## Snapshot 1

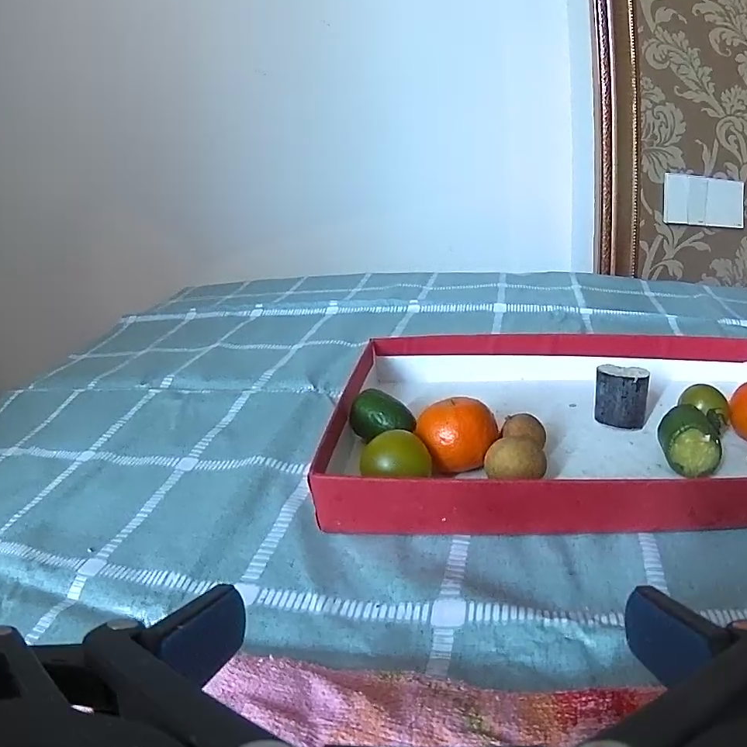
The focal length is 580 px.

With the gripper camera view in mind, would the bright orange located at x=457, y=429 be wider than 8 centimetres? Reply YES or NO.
NO
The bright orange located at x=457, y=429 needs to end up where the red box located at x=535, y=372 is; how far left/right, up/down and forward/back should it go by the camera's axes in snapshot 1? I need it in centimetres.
right 6.2; up 4.6; forward 12.0
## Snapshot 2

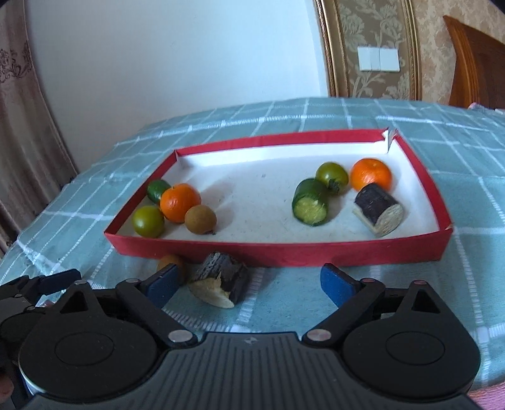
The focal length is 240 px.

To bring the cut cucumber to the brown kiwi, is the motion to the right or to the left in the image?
left
